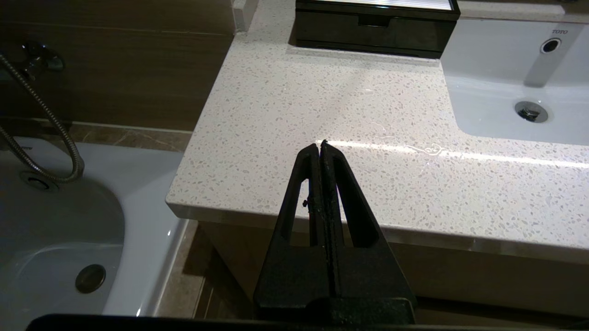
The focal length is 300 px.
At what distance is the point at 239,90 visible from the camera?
39.8 centimetres

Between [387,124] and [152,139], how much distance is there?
0.541m

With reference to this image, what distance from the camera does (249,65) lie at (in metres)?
0.429

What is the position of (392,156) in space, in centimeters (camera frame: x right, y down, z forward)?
(10.9, -1.4, 33.3)

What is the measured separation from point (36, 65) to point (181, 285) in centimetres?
47.3

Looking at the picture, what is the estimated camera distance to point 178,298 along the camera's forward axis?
1.620 feet

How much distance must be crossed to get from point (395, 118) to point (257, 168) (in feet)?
0.584

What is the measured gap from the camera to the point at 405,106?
378 mm

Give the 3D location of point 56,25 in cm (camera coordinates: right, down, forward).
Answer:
(-40.1, -24.3, 50.5)

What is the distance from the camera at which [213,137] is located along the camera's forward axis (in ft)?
1.158

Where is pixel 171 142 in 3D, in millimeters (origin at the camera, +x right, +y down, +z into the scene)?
(-277, -62, 679)

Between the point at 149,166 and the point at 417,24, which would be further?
the point at 149,166

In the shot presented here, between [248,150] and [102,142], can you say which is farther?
[102,142]

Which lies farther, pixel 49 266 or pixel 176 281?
pixel 49 266

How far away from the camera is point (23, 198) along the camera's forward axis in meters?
0.765

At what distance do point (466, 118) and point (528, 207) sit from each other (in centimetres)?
30.6

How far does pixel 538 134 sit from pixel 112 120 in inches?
34.72

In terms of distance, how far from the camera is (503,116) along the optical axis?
1.867 feet

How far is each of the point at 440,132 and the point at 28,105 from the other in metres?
0.881

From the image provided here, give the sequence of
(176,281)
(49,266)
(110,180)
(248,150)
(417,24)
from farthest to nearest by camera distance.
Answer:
(49,266), (110,180), (176,281), (417,24), (248,150)

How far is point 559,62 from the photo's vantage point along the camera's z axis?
56.9 centimetres

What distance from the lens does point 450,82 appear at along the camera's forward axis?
0.604 metres

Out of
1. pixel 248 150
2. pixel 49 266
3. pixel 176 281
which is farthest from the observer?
pixel 49 266
